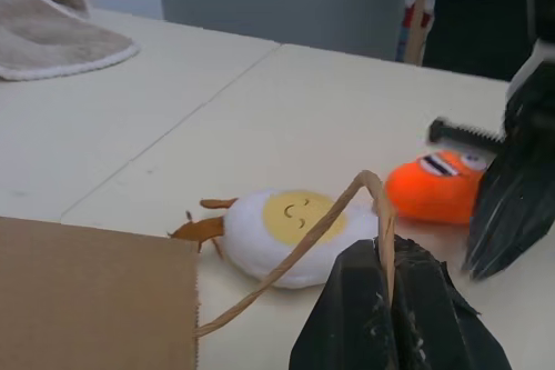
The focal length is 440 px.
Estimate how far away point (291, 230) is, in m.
0.233
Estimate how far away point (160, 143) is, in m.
0.365
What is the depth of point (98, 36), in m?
0.532
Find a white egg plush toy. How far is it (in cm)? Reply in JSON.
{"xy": [262, 225], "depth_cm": 23.5}
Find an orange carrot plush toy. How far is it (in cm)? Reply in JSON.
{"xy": [435, 188], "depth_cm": 29.1}
